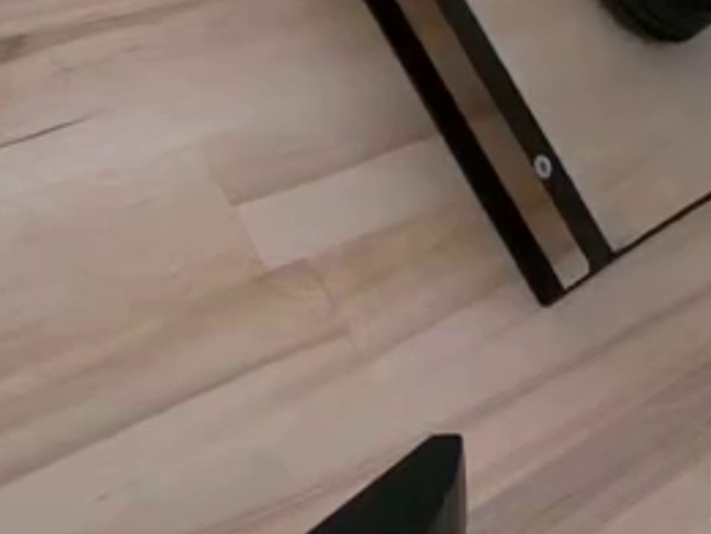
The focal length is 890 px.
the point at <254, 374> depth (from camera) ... 26.0 centimetres
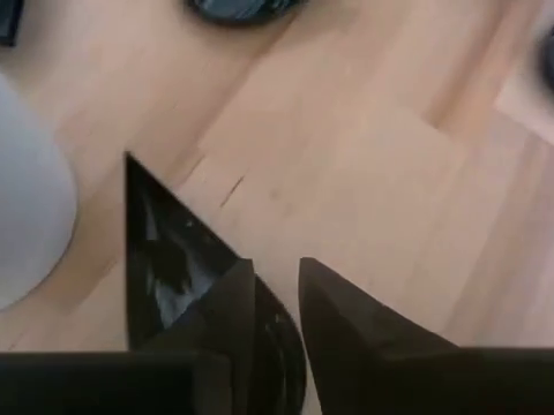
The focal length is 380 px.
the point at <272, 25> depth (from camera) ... 16.1 centimetres
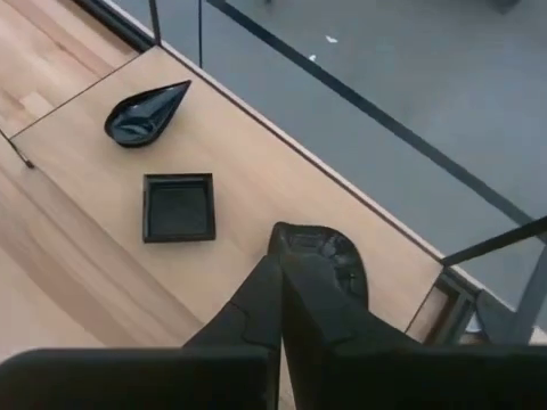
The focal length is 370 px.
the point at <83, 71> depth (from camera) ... 45.2 centimetres
